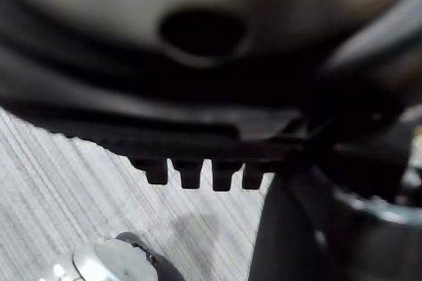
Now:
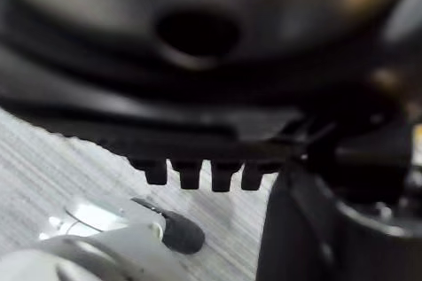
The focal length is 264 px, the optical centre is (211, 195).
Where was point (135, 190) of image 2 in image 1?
[133, 223]
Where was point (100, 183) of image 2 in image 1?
[102, 209]
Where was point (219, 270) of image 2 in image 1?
out of view
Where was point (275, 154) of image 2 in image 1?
on the gripper
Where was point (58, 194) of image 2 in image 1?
[58, 208]
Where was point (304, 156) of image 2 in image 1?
on the gripper
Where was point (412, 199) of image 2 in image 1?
on the gripper
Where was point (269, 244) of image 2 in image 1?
on the gripper
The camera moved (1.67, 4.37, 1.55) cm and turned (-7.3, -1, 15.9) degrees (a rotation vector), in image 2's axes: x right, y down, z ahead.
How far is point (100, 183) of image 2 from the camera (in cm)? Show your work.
Match in image 1: (102, 209)
Lens distortion: small
Without the rotation = (102, 209) rotated by (7.3, 1, -15.9) degrees = (111, 204)
Shift in y = 204 - 183 = 21 px
Pixels from centre = 204 - 195 = 9 px
Depth = (focal length × move down - pixels from centre × move ahead) / shift = (264 × 4.37 - 9 × 1.55) / 21 = (1153.68 - 13.95) / 21 = 1139.73 / 21 = 54.3 cm
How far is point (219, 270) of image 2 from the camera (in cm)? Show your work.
Match in image 1: out of view, so can't triangulate
Depth ≈ 54.3 cm
